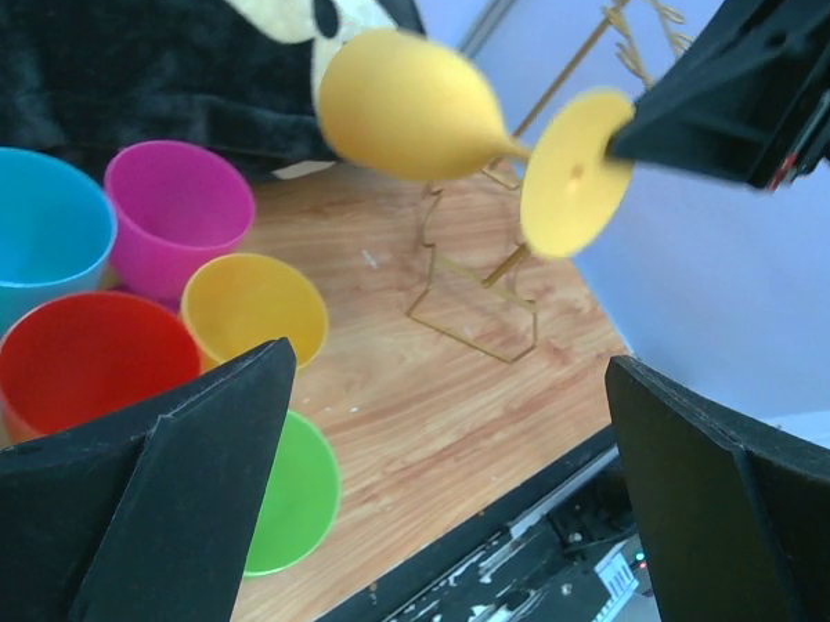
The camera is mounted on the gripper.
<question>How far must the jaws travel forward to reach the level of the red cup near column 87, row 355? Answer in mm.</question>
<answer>77 millimeters.</answer>
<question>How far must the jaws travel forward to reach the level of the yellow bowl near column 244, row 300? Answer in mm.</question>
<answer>145 millimeters.</answer>
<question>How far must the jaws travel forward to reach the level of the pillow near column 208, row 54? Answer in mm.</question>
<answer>299 millimeters.</answer>
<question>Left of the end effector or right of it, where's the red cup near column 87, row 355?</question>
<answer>Left.</answer>
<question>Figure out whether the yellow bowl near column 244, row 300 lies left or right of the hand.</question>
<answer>Left.</answer>
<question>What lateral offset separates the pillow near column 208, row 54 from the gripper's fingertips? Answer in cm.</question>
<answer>18.3 centimeters to the left.</answer>
